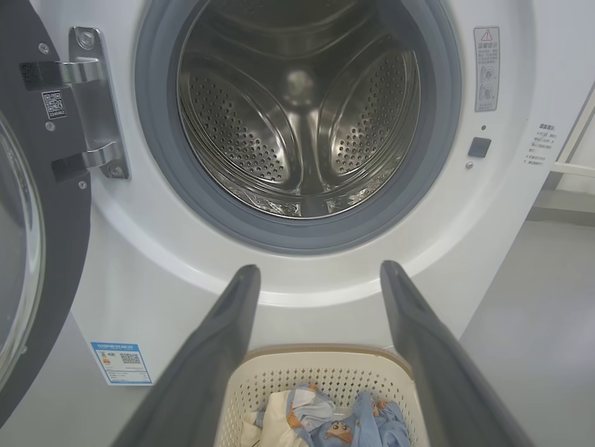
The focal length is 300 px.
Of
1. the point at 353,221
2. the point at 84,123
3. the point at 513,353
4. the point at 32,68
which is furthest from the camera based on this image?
the point at 513,353

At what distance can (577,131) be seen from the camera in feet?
3.869

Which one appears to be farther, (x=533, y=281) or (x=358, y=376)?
(x=533, y=281)

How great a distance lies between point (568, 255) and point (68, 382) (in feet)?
4.919

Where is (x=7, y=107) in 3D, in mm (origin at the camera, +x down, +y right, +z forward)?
(-80, -199, 223)

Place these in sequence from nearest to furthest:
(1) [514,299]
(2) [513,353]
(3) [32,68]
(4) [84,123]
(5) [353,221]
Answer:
(3) [32,68], (4) [84,123], (5) [353,221], (2) [513,353], (1) [514,299]

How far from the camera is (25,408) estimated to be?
1.623ft

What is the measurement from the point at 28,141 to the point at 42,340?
0.175 meters

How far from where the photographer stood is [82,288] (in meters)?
0.402

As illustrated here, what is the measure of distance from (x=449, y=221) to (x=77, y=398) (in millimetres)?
653

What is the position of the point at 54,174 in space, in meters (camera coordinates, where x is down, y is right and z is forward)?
(-0.040, -0.201, 0.269)

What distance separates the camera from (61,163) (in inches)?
10.79

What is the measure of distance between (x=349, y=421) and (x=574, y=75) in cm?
54.6

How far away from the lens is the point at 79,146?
0.285 meters

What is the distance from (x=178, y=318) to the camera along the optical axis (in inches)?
17.07

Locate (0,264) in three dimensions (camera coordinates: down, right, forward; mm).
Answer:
(26, -188, 202)

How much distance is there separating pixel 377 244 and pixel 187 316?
0.922 ft

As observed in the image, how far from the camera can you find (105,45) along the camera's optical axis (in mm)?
288

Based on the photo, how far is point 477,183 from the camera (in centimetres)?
35.9

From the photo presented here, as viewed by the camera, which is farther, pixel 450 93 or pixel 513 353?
pixel 513 353

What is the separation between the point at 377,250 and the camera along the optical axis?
40.9 cm

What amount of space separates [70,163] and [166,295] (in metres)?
0.197

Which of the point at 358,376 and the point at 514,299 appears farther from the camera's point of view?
the point at 514,299
